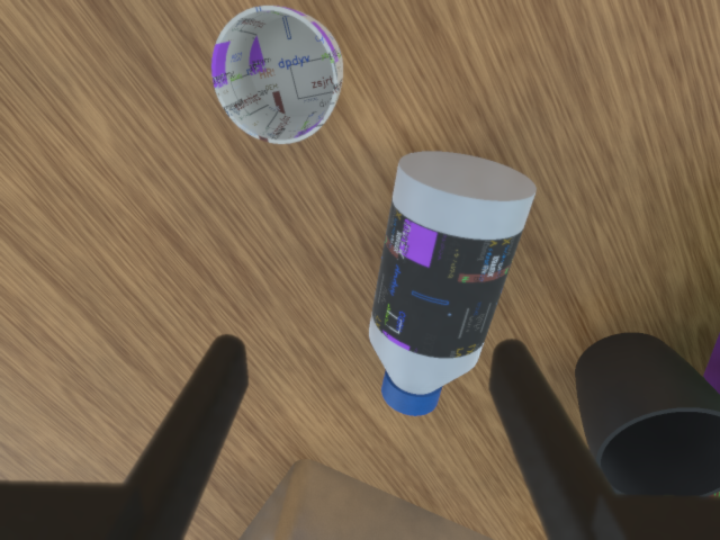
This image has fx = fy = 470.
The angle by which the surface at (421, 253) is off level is 28°.
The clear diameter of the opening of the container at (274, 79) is 43 millimeters.
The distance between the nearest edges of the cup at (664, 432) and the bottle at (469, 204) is 58 millimeters.
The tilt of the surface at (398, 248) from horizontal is 52°.
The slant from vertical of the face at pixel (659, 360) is 7°.
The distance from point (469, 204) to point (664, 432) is 179 millimeters.
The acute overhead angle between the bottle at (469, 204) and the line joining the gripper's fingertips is 83°.
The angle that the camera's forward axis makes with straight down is 31°.
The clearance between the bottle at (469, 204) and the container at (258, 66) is 32 millimeters.
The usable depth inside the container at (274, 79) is 30 millimeters.
